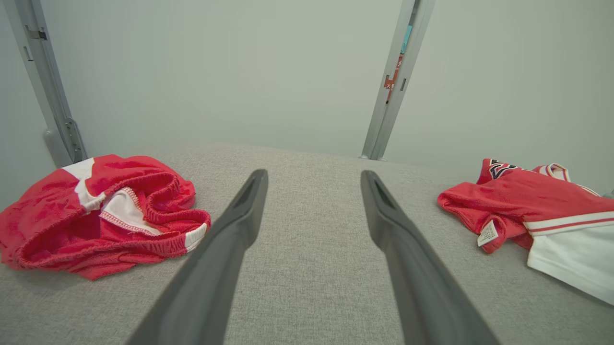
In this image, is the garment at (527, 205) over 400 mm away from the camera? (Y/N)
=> N.
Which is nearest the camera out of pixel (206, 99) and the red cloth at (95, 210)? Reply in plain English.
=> When pixel (206, 99) and the red cloth at (95, 210) are compared by distance to the camera, the closer is the red cloth at (95, 210).
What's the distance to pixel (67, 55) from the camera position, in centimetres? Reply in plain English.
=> Pixel (67, 55) is at a depth of 63.8 cm.
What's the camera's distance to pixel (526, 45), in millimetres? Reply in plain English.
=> The camera is separated from pixel (526, 45) by 607 mm.
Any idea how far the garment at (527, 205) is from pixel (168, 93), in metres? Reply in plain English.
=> The 3D distance between the garment at (527, 205) and pixel (168, 93) comes to 0.845 m.
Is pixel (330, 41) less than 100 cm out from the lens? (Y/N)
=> Y.
